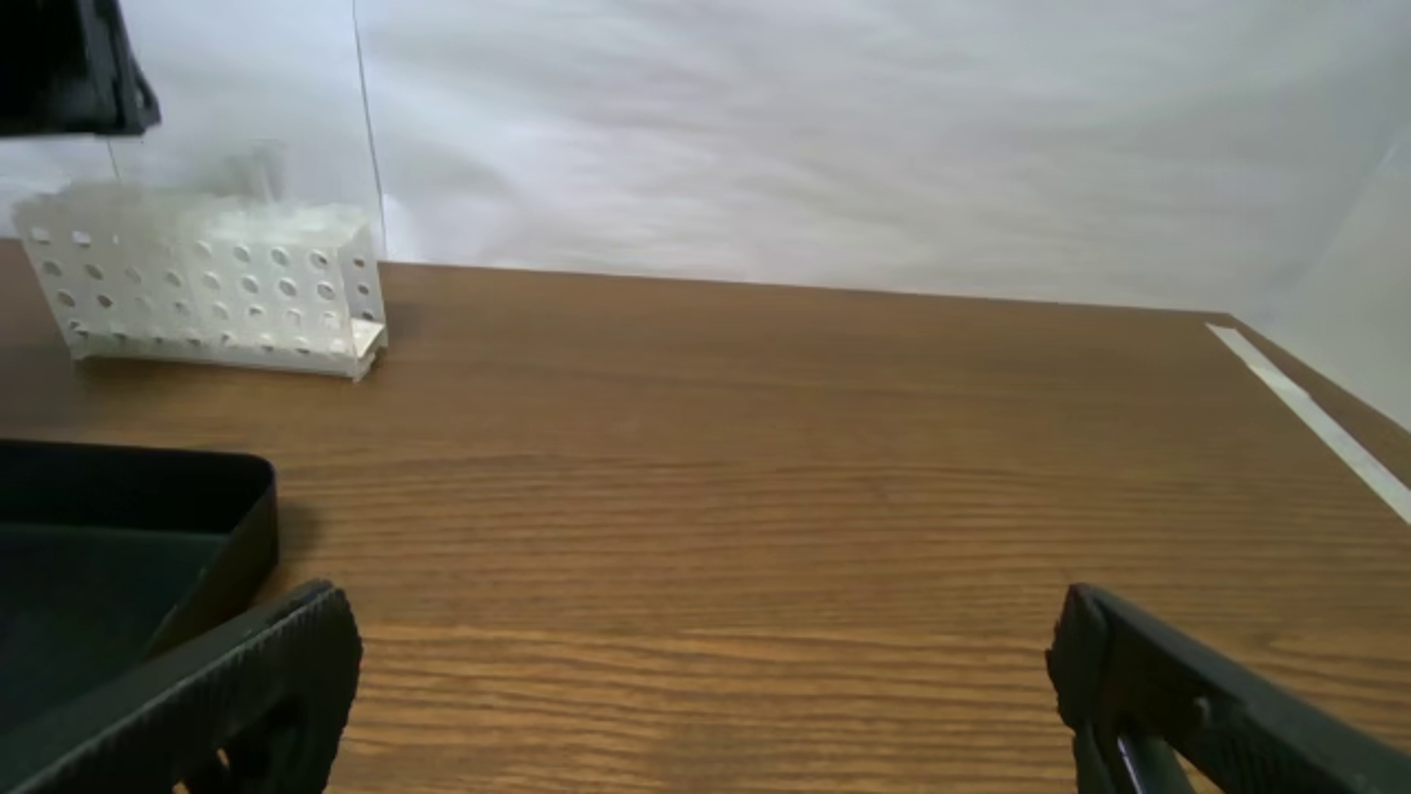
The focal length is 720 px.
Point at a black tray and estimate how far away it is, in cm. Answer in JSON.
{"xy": [139, 541], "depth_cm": 33.0}
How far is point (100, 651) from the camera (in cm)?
28.0
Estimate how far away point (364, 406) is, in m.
0.43
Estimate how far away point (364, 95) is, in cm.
54.2
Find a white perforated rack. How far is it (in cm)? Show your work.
Location: (188, 276)
Edge pixels: (194, 360), (206, 195)
Size in the image = √((206 - 194)² + (360 - 195)²) = 165 px
True size ≈ 10.1 cm
Distance from the camera = focal length · true size / size in the image = 720 · 10.1 / 165 = 44.1 cm
